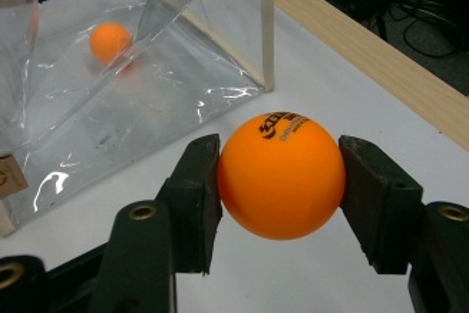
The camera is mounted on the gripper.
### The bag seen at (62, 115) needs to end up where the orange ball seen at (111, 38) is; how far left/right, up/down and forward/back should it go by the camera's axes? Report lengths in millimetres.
36 to the right, then 75 up, then 17 forward

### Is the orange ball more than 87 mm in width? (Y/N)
N

